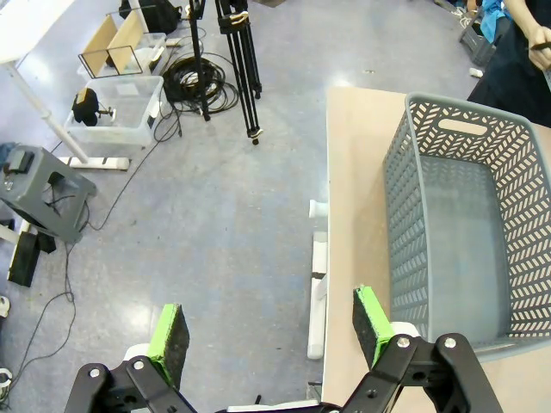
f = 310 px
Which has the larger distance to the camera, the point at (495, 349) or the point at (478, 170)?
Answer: point at (478, 170)
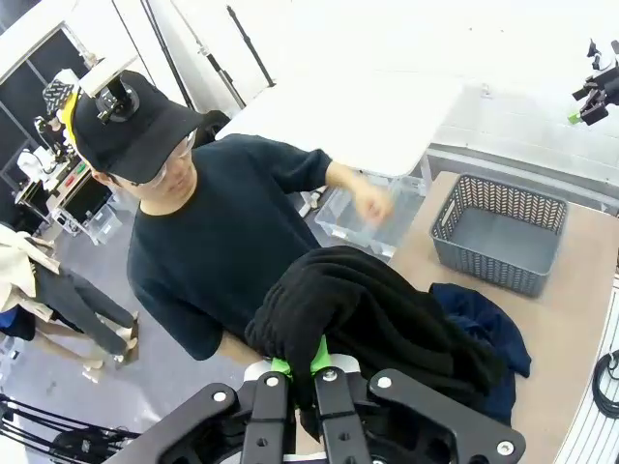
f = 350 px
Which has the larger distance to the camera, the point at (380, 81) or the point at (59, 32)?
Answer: point at (59, 32)
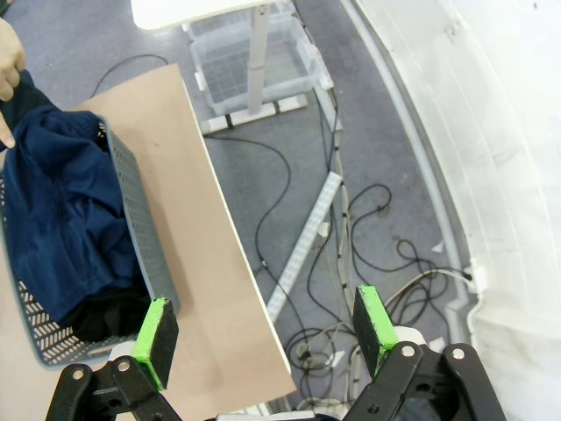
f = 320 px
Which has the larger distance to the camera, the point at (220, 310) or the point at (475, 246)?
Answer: point at (475, 246)
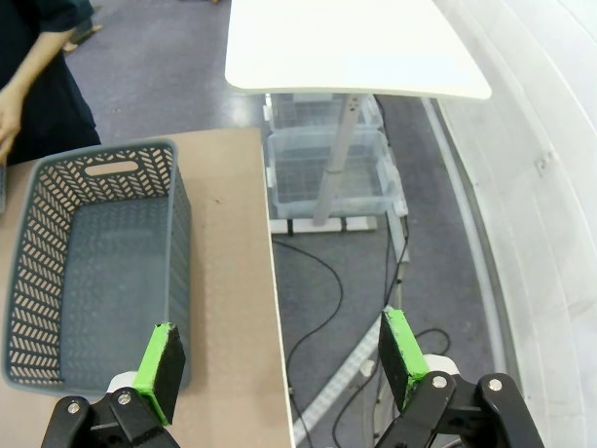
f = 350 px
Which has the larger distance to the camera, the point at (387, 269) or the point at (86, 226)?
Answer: point at (387, 269)
